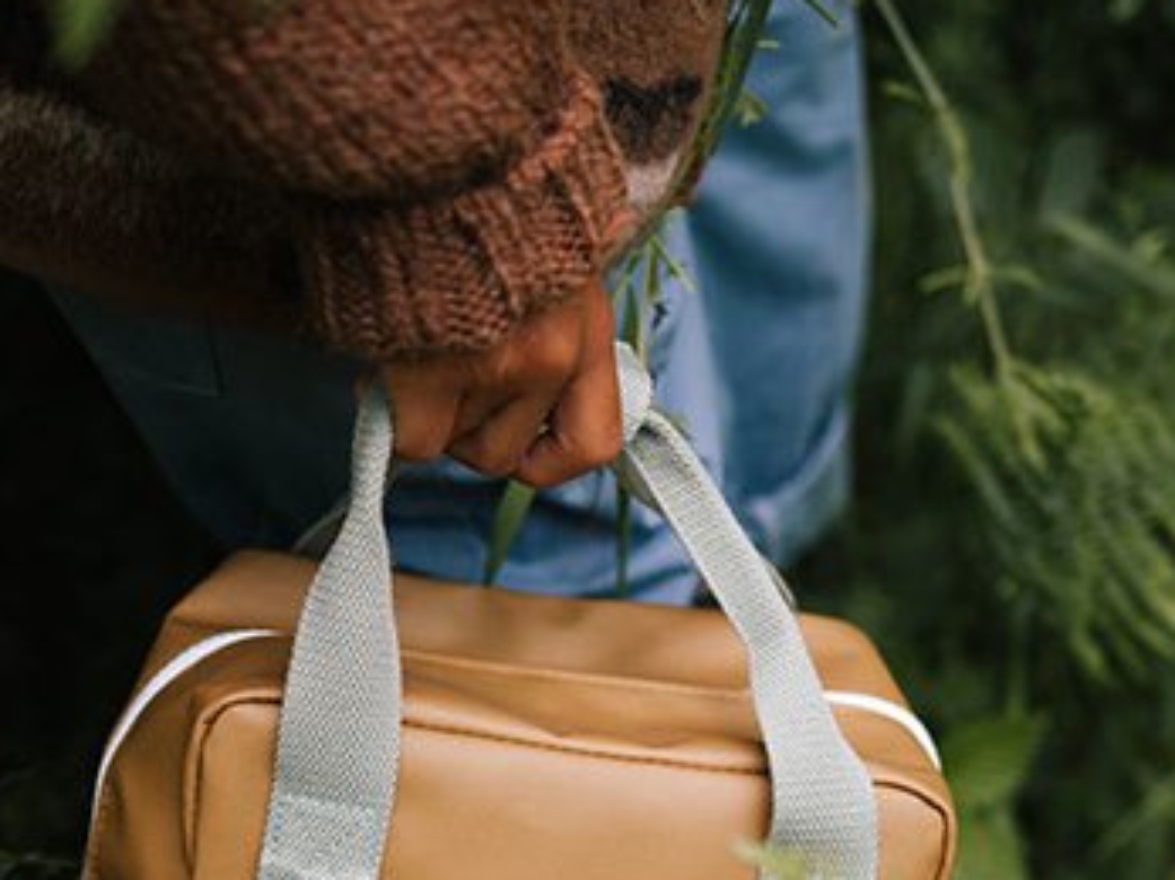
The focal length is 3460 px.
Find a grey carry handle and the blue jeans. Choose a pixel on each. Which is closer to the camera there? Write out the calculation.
Grey carry handle: pixel (367, 719), depth ≈ 103.1 cm
Blue jeans: pixel (699, 340), depth ≈ 123.2 cm
Compare the depths: 103.1 < 123.2
Answer: grey carry handle
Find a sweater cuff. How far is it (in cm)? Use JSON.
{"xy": [468, 248], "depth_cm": 94.4}
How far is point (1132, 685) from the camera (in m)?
1.63
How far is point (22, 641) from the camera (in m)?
1.45
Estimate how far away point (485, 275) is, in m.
0.95
